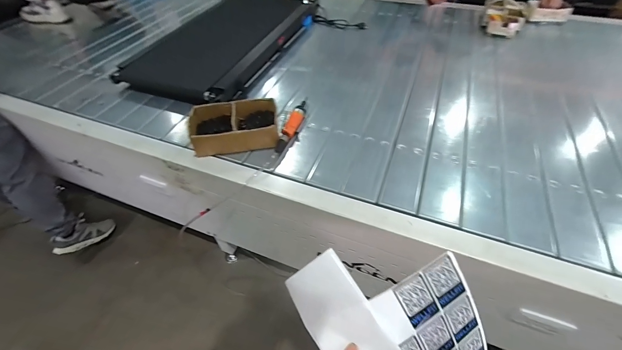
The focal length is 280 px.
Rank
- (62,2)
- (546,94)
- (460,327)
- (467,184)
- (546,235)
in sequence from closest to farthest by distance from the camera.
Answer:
1. (460,327)
2. (546,235)
3. (467,184)
4. (546,94)
5. (62,2)

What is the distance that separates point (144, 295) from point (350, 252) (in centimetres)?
104.0

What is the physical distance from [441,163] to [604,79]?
4.687 feet

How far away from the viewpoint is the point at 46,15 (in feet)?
5.552

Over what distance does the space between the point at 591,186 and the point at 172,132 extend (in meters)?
1.328

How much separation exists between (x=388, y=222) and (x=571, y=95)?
3.242ft

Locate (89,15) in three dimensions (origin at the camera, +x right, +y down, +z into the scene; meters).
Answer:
(-1.438, -1.038, 1.822)

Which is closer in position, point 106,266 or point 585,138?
point 585,138

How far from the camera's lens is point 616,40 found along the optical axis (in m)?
1.403

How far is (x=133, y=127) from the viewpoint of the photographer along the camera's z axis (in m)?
1.001

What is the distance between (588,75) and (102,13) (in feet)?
9.794

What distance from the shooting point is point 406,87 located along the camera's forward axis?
1.114 metres

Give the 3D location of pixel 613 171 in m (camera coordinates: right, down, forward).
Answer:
(0.874, -0.009, 0.810)

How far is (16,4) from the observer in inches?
70.68

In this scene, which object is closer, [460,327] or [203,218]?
[460,327]

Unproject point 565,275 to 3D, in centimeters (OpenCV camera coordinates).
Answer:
(53.1, 20.9, 58.4)

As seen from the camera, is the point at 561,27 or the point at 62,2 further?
the point at 62,2

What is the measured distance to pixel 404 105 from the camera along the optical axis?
1024 mm

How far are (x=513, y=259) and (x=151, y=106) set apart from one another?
122.0 cm

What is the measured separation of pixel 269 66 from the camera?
1.252 m

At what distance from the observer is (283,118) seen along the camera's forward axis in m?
0.911

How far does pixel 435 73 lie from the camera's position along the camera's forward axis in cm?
117.8

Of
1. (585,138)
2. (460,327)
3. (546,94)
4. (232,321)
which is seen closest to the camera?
(460,327)
